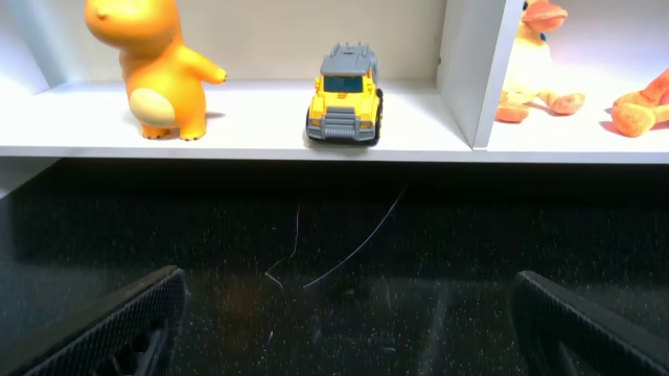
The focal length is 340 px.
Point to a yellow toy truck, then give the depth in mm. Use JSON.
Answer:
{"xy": [345, 92], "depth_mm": 265}

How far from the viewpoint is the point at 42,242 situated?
0.347 metres

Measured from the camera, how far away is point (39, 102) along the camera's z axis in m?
0.417

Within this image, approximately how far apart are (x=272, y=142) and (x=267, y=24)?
0.208 m

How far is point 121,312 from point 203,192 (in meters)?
0.362

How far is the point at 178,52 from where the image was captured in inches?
11.29

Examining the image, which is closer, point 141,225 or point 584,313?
point 584,313

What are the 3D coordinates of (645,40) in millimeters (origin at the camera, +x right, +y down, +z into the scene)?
(374, -175, 396)

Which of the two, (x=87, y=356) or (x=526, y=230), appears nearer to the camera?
(x=87, y=356)

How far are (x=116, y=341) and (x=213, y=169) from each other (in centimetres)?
41.8

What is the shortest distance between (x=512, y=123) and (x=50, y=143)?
44.0cm

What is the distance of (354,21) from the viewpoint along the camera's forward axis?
418 mm

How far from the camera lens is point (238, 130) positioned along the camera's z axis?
0.331m

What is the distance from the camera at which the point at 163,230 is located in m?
0.360

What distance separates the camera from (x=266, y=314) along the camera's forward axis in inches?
10.52

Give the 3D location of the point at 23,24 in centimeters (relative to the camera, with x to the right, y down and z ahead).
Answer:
(-37.9, -20.5, 42.0)

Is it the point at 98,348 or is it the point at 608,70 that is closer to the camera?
the point at 98,348

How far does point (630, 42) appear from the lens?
398 millimetres
